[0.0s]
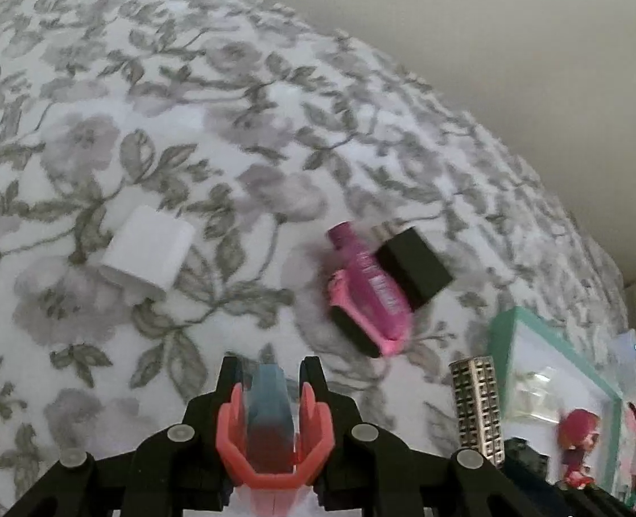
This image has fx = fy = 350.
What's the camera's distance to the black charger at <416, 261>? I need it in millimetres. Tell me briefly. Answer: 239 mm, roughly.
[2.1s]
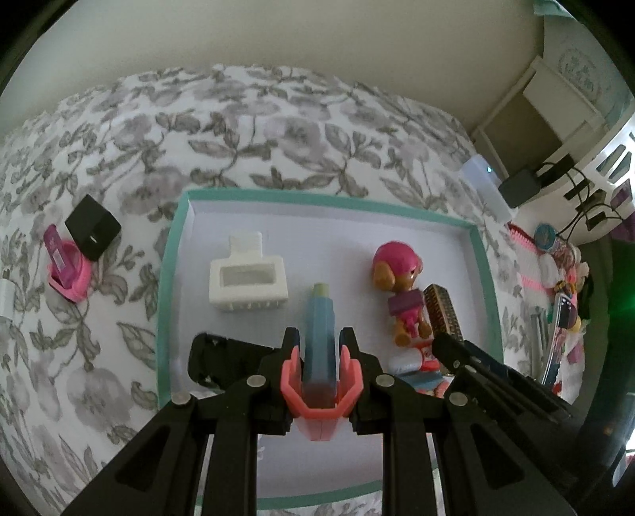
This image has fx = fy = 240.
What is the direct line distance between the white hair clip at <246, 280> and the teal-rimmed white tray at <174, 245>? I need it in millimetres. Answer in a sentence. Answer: My estimate is 62 mm.
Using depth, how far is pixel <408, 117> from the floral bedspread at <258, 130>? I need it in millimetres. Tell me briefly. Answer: Approximately 258 mm.
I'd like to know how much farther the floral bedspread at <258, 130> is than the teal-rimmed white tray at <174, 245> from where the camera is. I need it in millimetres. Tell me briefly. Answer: 78 mm.
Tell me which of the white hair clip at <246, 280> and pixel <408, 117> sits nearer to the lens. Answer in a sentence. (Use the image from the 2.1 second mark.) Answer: The white hair clip at <246, 280> is nearer the lens.
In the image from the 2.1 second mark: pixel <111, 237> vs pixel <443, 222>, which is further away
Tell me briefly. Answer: Farther: pixel <443, 222>
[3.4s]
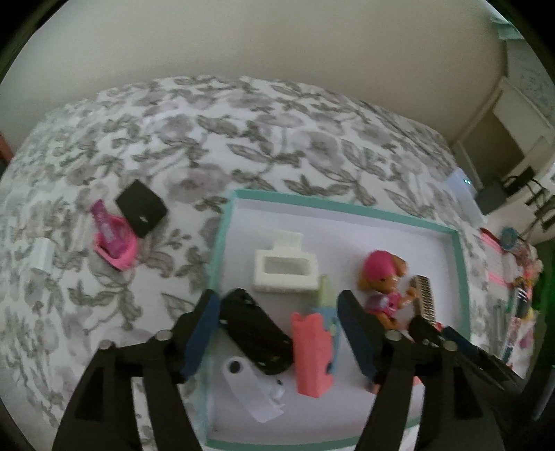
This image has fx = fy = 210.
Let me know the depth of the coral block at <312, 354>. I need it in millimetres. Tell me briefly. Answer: 133 mm from the camera.
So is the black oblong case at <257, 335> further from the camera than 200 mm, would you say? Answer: no
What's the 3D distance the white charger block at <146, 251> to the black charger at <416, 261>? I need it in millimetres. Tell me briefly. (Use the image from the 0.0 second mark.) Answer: Around 175 mm.
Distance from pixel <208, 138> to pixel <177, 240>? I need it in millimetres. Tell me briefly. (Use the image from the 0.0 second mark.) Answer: About 103 mm, straight-line.
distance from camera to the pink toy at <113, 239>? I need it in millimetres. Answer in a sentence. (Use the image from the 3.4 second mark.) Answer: It's about 163 mm away.
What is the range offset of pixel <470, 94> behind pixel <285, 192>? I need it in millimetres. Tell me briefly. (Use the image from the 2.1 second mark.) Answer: Around 166 mm, I think.
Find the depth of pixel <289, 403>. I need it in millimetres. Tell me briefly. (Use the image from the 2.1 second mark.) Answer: Somewhere near 72 mm.
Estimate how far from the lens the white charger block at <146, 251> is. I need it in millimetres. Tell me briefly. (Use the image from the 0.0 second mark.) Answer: About 178 mm from the camera.
